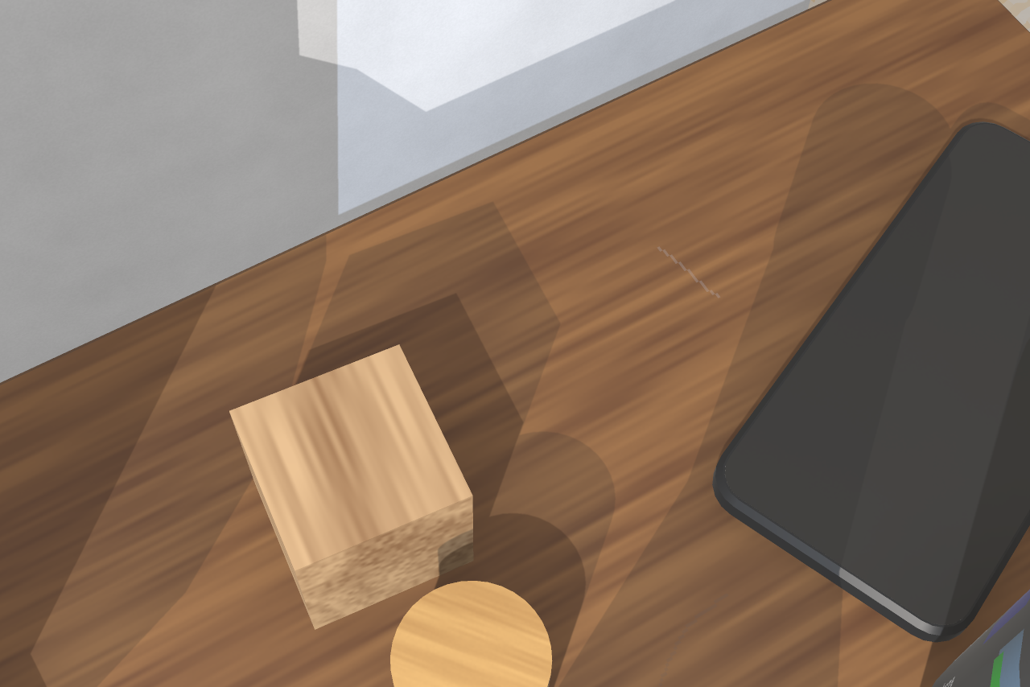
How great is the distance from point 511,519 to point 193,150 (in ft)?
0.508

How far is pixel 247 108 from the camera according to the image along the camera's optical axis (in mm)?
409

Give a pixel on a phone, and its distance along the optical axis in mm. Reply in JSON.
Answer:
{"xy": [909, 405], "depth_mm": 345}

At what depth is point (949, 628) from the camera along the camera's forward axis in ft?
1.046

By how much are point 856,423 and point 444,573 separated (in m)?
0.107

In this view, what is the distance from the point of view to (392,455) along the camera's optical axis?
0.987 ft

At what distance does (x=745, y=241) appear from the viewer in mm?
377

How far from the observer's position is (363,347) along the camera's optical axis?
359 millimetres

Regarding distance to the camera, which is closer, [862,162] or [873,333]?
[873,333]

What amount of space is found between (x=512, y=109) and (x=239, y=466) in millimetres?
191

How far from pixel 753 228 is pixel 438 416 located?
102mm

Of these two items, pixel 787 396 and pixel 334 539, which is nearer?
pixel 334 539

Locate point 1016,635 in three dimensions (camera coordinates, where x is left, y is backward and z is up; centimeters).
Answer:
(-9.0, -25.0, -5.2)

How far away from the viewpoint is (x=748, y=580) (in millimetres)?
331

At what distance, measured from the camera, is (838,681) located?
0.320 meters

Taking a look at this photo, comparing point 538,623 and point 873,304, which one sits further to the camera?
point 873,304

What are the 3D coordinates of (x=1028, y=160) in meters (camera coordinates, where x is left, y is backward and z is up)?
(-0.141, -0.383, 0.050)

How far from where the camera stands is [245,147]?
0.422m
